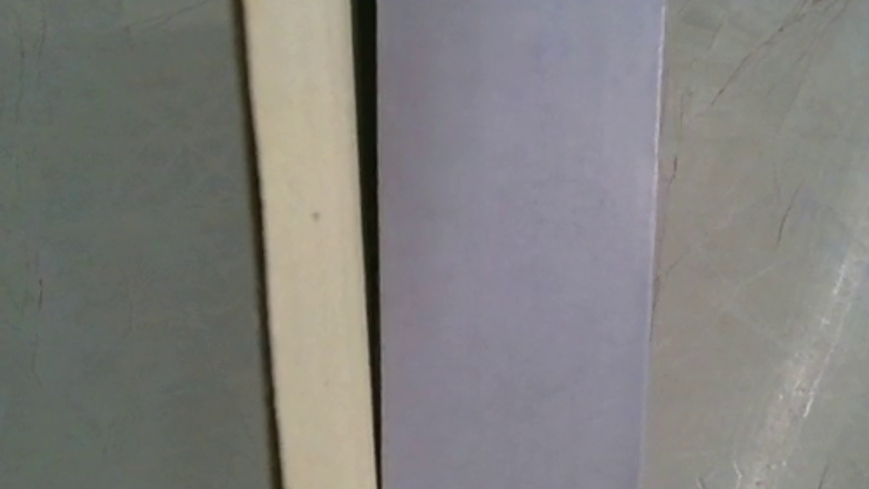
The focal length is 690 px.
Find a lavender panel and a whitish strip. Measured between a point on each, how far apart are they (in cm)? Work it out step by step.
Lavender panel: pixel (513, 278), depth ≈ 6.0 cm
Whitish strip: pixel (313, 330), depth ≈ 4.8 cm
Gap in the image plane ≈ 1.5 cm
Depth gap = 6.0 − 4.8 = 1.2 cm
Distance = √(gap in the image plane² + depth gap²) = √(1.5² + 1.2²) = 1.9 cm
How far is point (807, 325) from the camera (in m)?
0.20
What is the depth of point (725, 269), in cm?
19.6
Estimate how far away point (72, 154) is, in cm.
19.6
